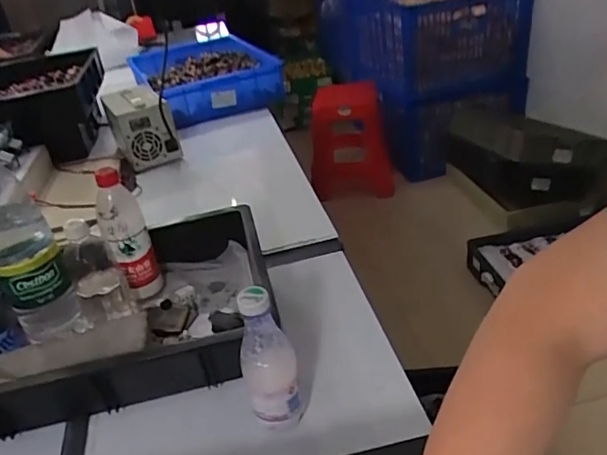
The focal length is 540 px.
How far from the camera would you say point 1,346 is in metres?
0.749

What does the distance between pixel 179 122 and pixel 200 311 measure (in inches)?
39.70

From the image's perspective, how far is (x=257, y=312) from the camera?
53.9 cm

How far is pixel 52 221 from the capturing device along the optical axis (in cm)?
118.6

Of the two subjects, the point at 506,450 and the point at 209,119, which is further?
the point at 209,119

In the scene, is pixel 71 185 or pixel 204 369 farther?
pixel 71 185

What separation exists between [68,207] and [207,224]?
0.492 m

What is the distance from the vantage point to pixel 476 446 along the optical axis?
318 mm

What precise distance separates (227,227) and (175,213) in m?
0.572

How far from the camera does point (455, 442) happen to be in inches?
12.79

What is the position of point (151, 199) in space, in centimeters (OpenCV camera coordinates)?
(-39.1, -7.1, 137.5)

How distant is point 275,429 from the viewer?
0.622 metres

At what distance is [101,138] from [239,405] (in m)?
1.228

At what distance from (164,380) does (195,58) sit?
199.3cm

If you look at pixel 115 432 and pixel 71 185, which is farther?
pixel 71 185

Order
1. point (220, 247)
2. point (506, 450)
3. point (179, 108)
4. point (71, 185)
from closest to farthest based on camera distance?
1. point (506, 450)
2. point (220, 247)
3. point (71, 185)
4. point (179, 108)

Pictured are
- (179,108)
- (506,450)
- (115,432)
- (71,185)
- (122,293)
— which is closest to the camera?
(506,450)

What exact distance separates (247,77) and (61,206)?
0.985 m

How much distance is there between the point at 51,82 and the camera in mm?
1730

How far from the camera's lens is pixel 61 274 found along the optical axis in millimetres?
734

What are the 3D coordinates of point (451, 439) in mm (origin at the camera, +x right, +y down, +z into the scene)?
(90, 130, 327)

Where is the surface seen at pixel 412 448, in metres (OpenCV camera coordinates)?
(0.093, 0.188, 0.455)

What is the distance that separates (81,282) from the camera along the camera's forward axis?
0.773 m
